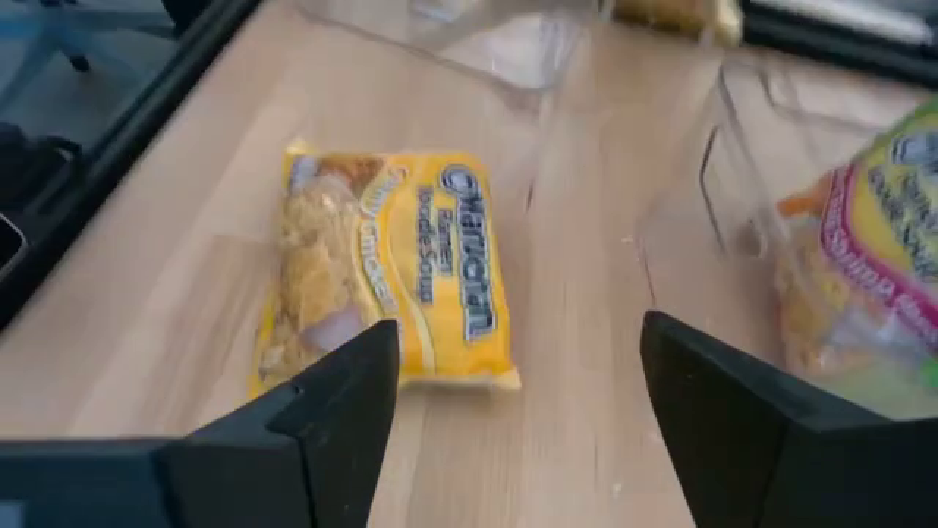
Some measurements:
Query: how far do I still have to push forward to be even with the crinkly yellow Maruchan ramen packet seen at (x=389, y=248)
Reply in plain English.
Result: 108 millimetres ahead.
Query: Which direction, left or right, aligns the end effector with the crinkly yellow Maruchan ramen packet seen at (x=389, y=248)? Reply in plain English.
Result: Hmm, left.
